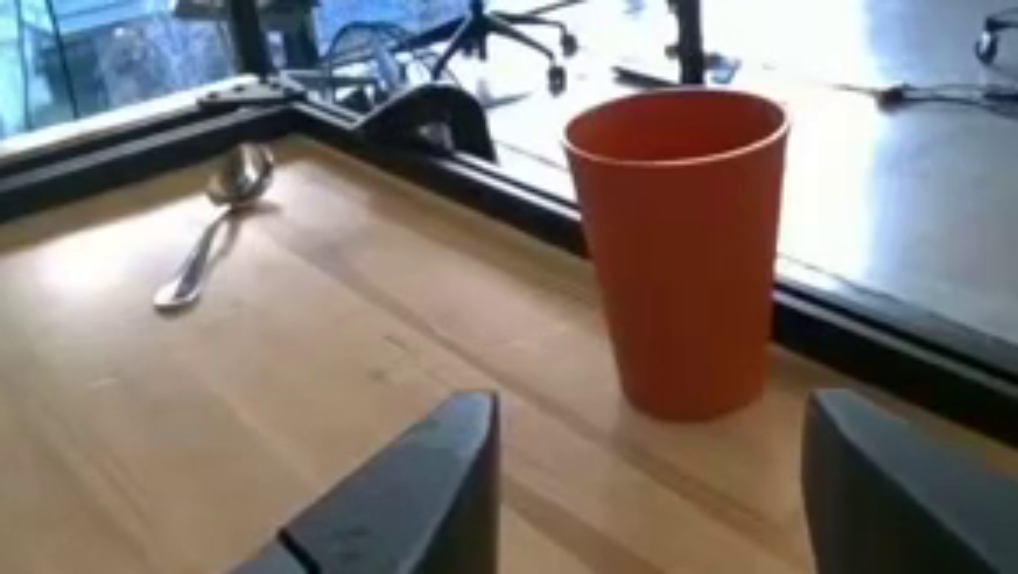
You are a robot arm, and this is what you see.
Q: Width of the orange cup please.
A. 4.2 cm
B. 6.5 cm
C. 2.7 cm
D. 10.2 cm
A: B
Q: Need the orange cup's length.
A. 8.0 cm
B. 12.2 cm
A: B
